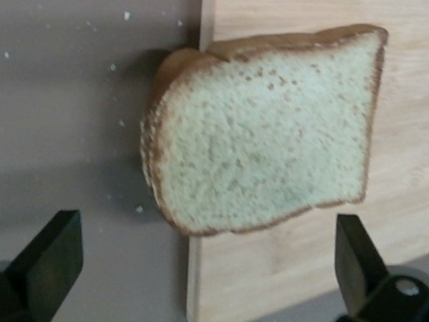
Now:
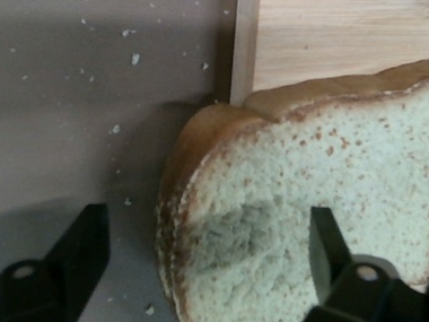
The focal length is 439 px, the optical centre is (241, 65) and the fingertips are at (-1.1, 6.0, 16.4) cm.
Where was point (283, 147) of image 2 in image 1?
[233, 80]
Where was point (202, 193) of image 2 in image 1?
[171, 109]
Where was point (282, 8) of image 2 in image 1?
out of view
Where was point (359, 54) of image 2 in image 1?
[300, 17]
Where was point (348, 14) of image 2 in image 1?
out of view
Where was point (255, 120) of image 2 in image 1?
[210, 59]
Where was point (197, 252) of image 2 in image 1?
[169, 153]
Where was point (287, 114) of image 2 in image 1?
[234, 56]
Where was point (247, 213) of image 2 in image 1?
[206, 128]
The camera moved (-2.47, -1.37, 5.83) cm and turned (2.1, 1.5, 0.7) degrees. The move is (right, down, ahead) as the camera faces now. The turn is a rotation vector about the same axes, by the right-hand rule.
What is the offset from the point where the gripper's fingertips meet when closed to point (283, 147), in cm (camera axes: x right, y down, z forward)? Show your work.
Same point in image 1: (233, 80)
Lens distortion: small
Without the rotation = (233, 80) rotated by (-2.1, -1.5, -0.7) degrees = (222, 96)
Shift in x = 222 − 283 = -61 px
Pixels from centre = 222 − 241 = -19 px
Depth = (focal length × move right − pixels from centre × move ahead) ÷ shift = (439 × (-2.47) − (-19) × 5.83) ÷ (-61) = (-1084.33 − (-110.77)) ÷ (-61) = -973.56 ÷ (-61) = 16.0 cm
Right of the camera = (x − centre x) × depth ÷ focal length = (283 − 241) × 16.0 ÷ 439 = 1.5 cm
Down from the camera = (y − centre y) × depth ÷ focal length = (147 − 65) × 16.0 ÷ 439 = 3.0 cm
Offset = (right, down, depth) − fingertips = (1.5, 3.0, 16.0) − (-1.1, 6.0, 16.4) = (2.6, -3.0, -0.4) cm
Between the fingers? no
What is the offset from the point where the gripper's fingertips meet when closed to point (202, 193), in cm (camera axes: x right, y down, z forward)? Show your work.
Same point in image 1: (171, 109)
Lens distortion: small
Without the rotation = (171, 109) rotated by (-2.1, -1.5, -0.7) degrees = (159, 126)
Shift in y = 126 − 193 = -67 px
Pixels from centre = 126 − 65 = 61 px
Depth = (focal length × move down − pixels from centre × move ahead) ÷ shift = (439 × (-1.37) − 61 × 5.83) ÷ (-67) = (-601.43 − 355.63) ÷ (-67) = -957.06 ÷ (-67) = 14.3 cm
Right of the camera = (x − centre x) × depth ÷ focal length = (202 − 241) × 14.3 ÷ 439 = -1.3 cm
Down from the camera = (y − centre y) × depth ÷ focal length = (193 − 65) × 14.3 ÷ 439 = 4.2 cm
Offset = (right, down, depth) − fingertips = (-1.3, 4.2, 14.3) − (-1.1, 6.0, 16.4) = (-0.2, -1.8, -2.1) cm
Between the fingers? no
